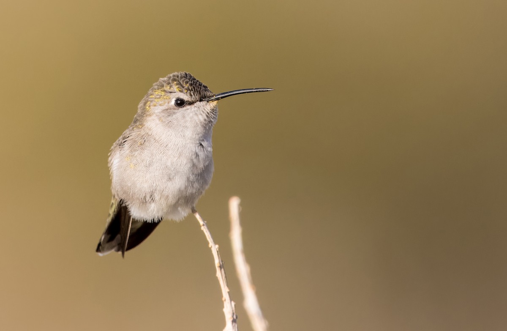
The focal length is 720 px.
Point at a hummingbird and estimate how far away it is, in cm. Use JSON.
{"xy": [162, 160], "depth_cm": 18.4}
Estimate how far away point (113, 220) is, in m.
0.207
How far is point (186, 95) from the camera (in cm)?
18.8
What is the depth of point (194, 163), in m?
0.186
